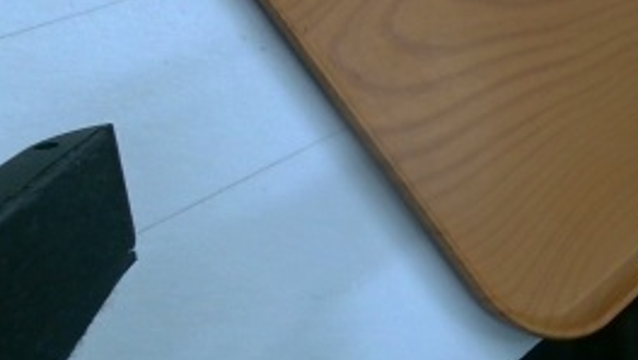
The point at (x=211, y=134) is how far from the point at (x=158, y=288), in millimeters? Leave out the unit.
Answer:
59
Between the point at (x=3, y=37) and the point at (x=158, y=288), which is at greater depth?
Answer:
point at (x=3, y=37)
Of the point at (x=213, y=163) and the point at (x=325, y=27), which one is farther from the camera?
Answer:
point at (x=325, y=27)
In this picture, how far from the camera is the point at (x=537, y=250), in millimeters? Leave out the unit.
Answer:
195
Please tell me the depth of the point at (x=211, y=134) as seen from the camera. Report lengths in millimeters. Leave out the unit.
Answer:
196
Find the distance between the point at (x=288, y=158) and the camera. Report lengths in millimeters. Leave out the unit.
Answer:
197
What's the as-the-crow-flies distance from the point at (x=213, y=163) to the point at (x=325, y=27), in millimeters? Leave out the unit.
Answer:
78
